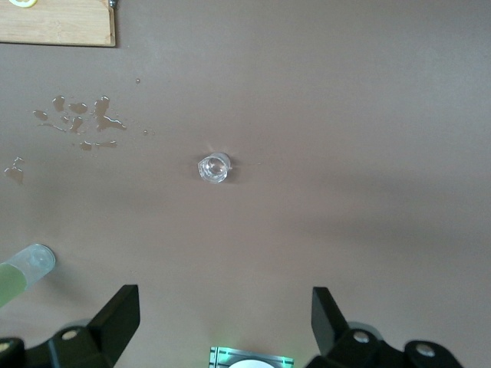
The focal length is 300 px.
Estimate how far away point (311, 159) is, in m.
0.553
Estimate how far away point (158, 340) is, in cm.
70.5
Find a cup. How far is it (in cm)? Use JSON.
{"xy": [214, 168], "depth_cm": 56.1}
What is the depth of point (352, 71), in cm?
50.4
